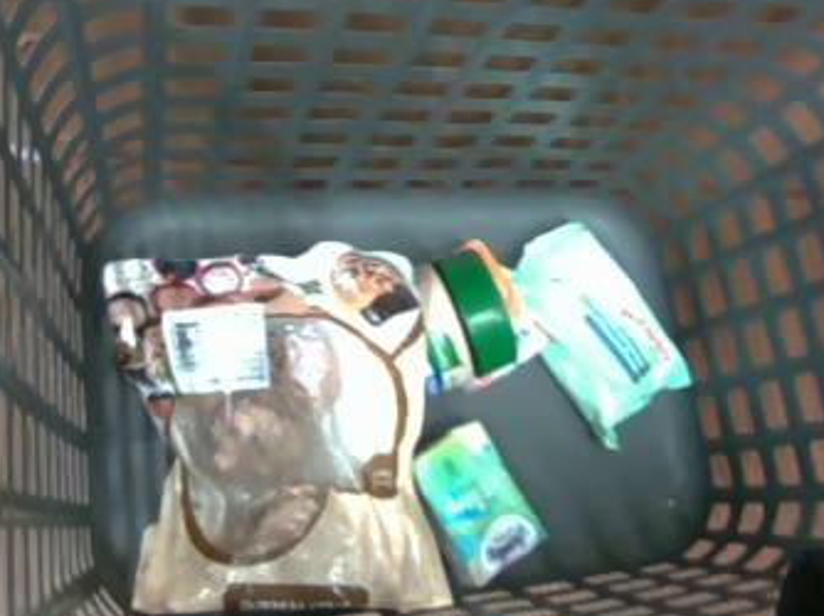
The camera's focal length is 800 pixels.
Along whichever side is longest, how long is the teal packet at (615, 360)?
[a] 2.2 in
[b] 4.6 in
b

width of the teal packet at (615, 360)?
[a] 2.9 in
[b] 1.5 in
a

Checking: how far is the grey grid basket at (763, 62) from my camera right now?
[a] 7.8 in
[b] 15.3 in
[c] 58.1 in
[d] 29.8 in
b

Depth reading at the teal packet at (615, 360)?
[a] 29.9 in
[b] 18.7 in
b

